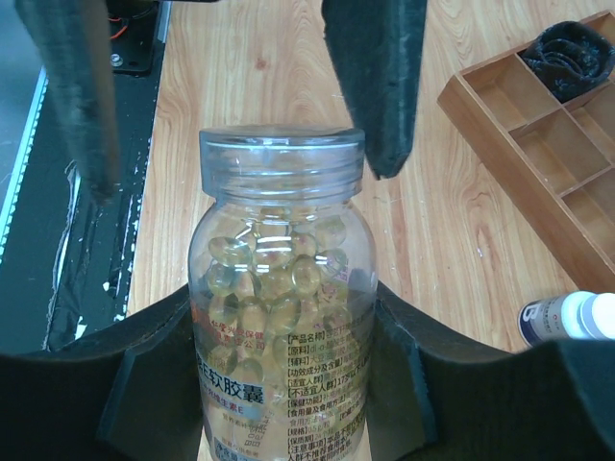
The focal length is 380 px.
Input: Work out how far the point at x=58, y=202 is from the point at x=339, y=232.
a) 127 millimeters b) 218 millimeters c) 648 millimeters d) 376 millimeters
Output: d
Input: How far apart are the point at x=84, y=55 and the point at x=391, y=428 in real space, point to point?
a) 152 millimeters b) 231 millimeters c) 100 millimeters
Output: c
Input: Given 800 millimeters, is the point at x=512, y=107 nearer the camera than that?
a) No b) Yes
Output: b
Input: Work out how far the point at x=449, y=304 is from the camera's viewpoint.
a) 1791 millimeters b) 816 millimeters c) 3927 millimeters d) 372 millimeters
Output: d
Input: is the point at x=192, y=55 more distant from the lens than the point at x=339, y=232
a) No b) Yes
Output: b
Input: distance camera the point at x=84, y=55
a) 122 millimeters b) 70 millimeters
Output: b
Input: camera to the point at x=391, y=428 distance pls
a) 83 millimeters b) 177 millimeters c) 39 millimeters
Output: a
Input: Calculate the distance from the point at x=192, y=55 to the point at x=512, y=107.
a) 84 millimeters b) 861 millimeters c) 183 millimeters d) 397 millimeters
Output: d
